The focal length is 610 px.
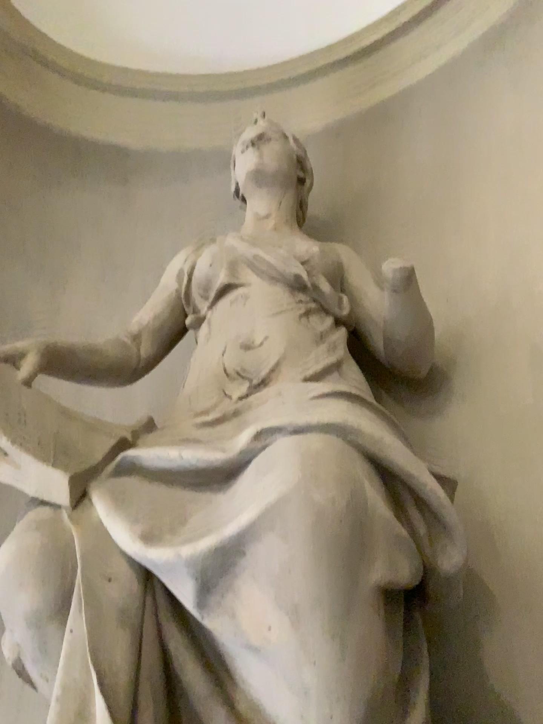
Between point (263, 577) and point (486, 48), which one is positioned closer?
point (263, 577)

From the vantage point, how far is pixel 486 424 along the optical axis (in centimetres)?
226

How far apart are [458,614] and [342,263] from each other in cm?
134

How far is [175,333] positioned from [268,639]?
152 centimetres

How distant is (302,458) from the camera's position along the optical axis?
1.16 m

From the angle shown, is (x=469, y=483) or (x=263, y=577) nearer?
(x=263, y=577)

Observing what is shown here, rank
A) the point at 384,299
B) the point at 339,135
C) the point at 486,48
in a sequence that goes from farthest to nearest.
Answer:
the point at 339,135, the point at 486,48, the point at 384,299

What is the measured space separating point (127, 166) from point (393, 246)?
1695 millimetres

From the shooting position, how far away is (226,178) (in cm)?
366

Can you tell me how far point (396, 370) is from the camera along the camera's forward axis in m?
2.40

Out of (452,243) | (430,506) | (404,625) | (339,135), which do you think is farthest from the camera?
(339,135)

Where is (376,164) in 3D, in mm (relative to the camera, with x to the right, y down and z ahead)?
(551, -1043, 3221)

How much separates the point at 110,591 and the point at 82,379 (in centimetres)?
99

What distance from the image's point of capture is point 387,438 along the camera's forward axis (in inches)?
52.4

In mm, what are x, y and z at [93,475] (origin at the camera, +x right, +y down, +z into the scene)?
(-435, 279, 1468)

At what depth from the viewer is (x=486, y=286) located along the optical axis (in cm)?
250

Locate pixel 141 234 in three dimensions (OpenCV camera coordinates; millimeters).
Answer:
(-723, -691, 3338)

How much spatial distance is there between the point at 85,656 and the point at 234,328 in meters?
1.16

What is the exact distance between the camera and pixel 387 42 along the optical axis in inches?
140

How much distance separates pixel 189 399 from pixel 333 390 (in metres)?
0.59

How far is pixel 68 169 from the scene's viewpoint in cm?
344

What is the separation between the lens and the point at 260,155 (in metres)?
2.61

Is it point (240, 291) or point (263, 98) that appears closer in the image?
point (240, 291)
